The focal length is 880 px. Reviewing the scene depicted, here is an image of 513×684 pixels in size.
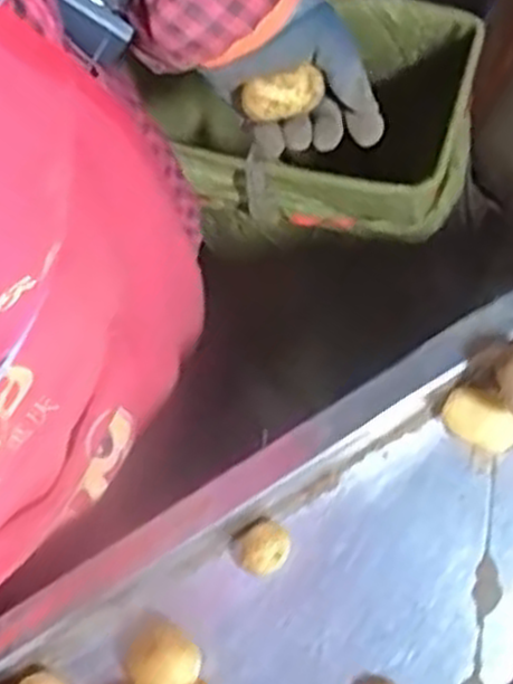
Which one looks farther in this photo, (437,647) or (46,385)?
(437,647)

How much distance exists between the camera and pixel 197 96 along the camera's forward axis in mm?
1001

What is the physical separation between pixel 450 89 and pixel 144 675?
2.099ft

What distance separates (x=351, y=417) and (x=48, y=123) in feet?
0.935

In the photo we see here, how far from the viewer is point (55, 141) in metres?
0.331

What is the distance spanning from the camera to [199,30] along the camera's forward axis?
1.721 feet

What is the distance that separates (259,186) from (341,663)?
0.448m

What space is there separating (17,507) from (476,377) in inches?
11.32

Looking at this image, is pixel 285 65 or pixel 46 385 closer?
pixel 46 385

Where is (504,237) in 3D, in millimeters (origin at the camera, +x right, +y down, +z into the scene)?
(417, -175, 1465)

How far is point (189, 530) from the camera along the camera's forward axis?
541 millimetres

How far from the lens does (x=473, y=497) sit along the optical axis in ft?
1.843

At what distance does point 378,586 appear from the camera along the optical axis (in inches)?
22.08

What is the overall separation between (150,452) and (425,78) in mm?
715

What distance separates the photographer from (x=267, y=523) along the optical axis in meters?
0.564

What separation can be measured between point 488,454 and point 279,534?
0.478ft

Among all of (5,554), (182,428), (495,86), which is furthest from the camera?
(182,428)

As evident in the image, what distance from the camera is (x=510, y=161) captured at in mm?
1334

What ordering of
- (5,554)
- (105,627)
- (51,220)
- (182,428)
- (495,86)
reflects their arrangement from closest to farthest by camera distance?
(51,220) < (5,554) < (105,627) < (495,86) < (182,428)

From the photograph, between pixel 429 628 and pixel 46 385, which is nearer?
pixel 46 385

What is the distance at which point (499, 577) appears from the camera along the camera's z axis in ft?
1.778

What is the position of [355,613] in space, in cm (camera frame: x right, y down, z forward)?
(6.4, 17.5, 55.9)

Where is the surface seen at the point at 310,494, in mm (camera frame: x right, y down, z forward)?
(36, 101, 579)
